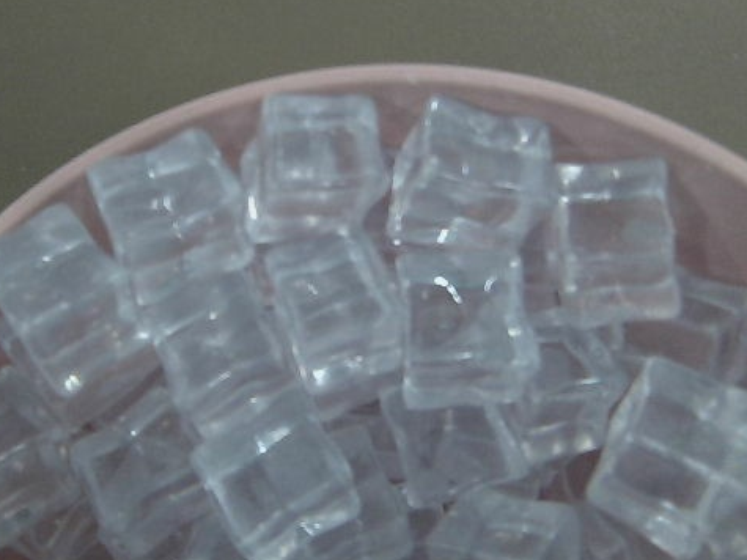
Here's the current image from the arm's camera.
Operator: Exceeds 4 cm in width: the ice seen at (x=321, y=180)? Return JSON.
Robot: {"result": false}
